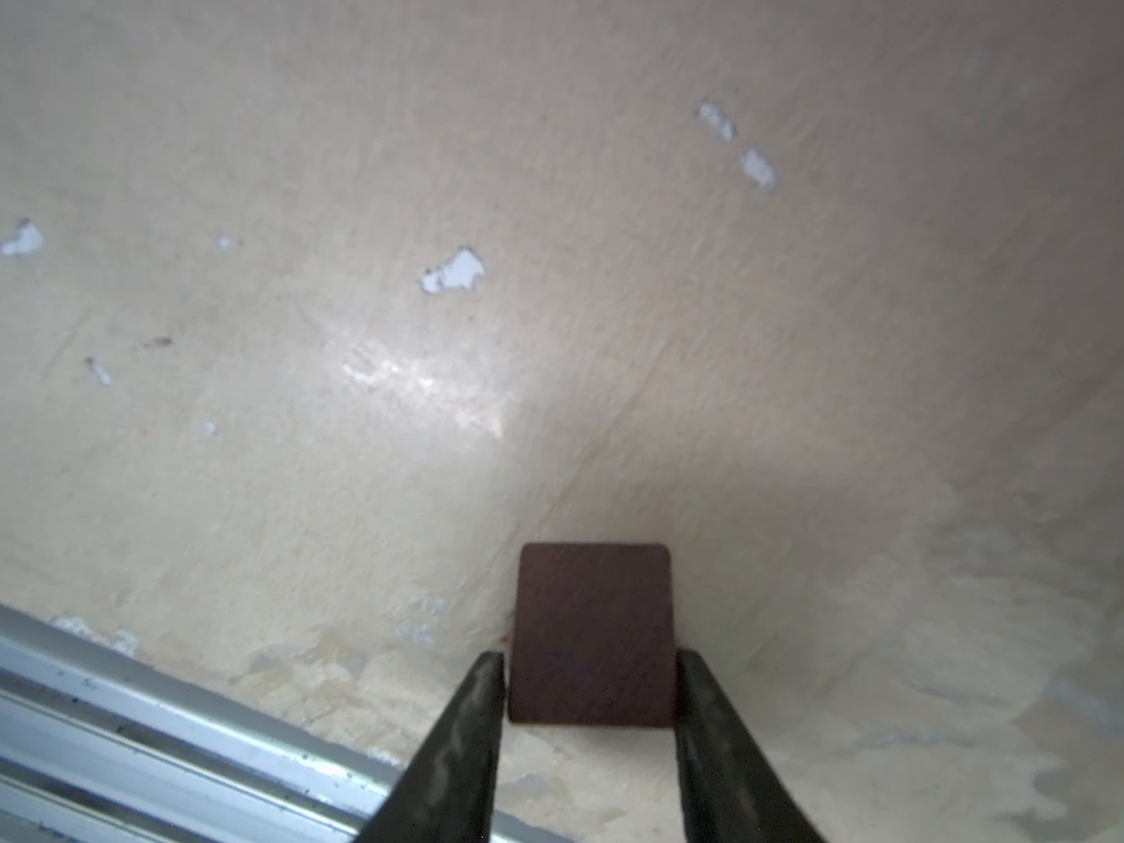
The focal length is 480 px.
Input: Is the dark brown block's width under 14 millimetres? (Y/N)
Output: N
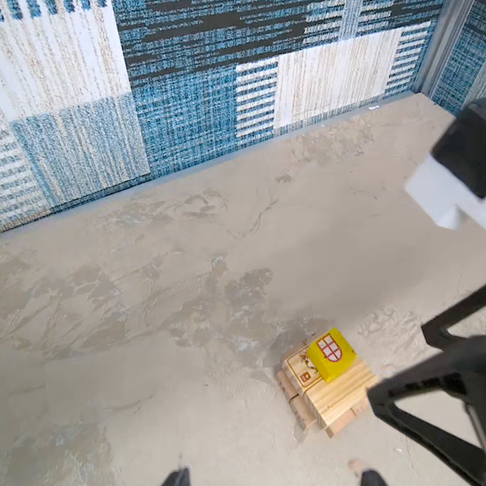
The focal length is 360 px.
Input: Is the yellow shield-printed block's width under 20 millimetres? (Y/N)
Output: N
